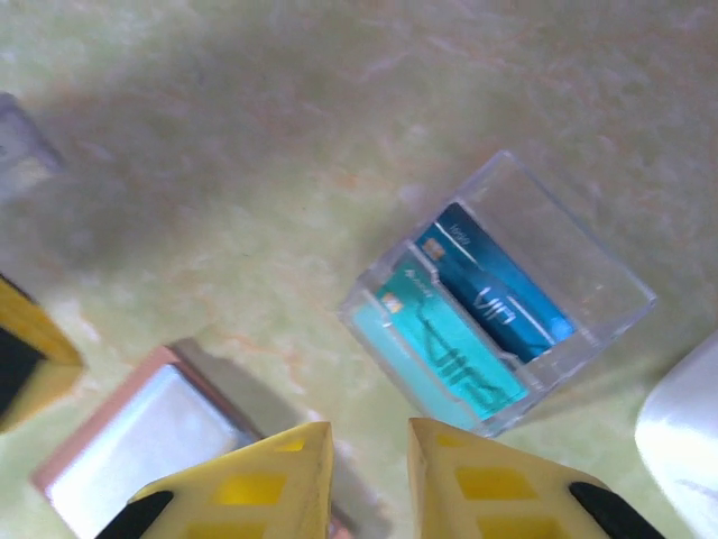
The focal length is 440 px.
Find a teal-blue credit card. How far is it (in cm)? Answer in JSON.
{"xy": [519, 317], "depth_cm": 21.8}
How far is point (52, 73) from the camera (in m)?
0.313
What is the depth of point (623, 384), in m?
0.253
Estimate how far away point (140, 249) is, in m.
0.282
